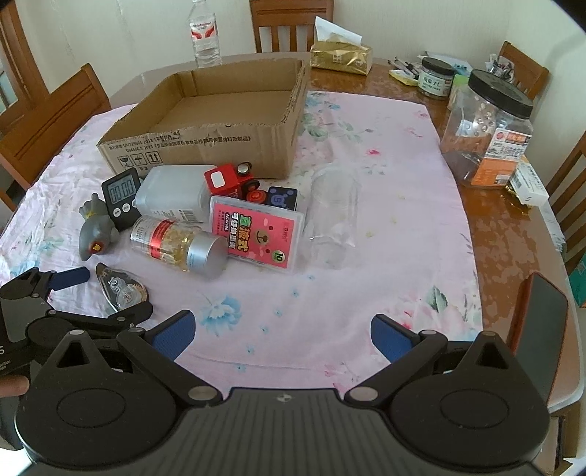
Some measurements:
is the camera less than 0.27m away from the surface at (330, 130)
no

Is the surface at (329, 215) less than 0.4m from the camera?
yes

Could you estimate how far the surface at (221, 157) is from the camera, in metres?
0.282m

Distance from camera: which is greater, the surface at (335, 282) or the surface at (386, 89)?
the surface at (386, 89)

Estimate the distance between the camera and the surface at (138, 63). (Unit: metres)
1.139m

